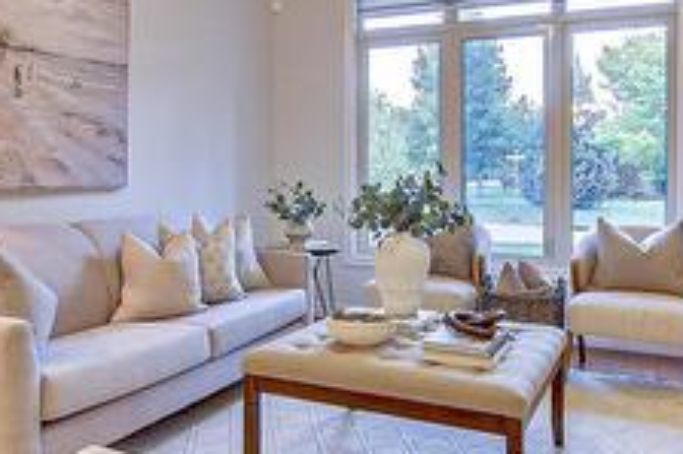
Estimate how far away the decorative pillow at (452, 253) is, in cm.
435.5
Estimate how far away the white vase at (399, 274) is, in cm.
284.2
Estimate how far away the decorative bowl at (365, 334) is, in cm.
255.9
